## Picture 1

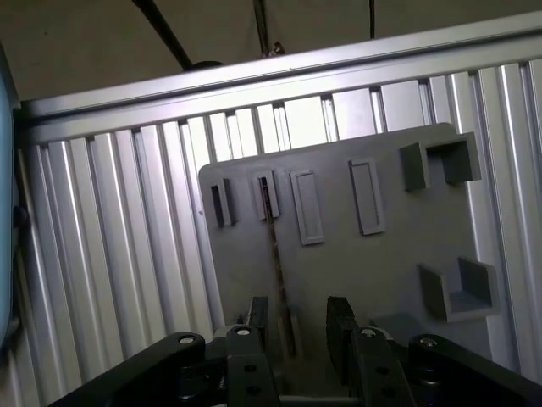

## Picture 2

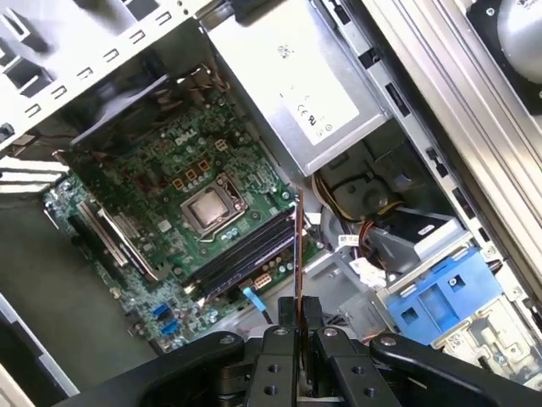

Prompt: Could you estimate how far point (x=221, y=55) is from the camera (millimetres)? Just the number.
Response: 246

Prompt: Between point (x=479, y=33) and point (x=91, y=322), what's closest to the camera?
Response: point (x=91, y=322)

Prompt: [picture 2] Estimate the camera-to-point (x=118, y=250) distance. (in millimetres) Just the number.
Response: 382

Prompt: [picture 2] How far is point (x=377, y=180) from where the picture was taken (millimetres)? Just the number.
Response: 409

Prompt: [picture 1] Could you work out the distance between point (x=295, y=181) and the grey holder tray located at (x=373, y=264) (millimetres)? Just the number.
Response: 90

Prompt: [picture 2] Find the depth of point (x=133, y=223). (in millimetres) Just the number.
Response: 354

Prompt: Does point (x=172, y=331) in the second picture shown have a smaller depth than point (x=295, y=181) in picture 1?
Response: no

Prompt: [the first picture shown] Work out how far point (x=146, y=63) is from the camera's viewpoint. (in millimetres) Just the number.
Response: 1060

